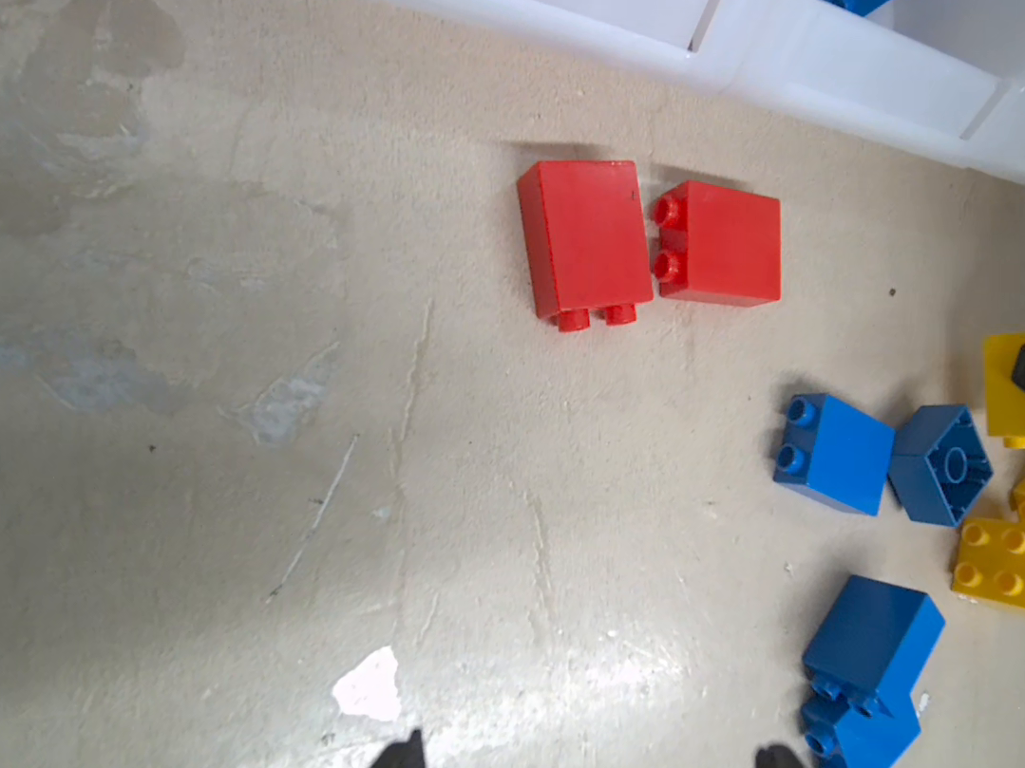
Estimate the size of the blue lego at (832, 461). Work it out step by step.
Actual size ≈ 3.3 cm
Endpoints: (823, 501), (847, 404)
Size in the image = √((847 - 823)² + (501 - 404)²) = 100 px
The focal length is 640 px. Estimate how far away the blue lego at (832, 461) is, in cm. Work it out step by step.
Distance from the camera = focal length · actual size / size in the image = 640 · 3.3 / 100 = 21.1 cm
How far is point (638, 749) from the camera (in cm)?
20.2
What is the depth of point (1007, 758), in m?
0.295
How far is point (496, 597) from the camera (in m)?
0.181
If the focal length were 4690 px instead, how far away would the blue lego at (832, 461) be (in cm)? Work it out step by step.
Distance from the camera = focal length · actual size / size in the image = 4690 · 3.3 / 100 = 154.8 cm
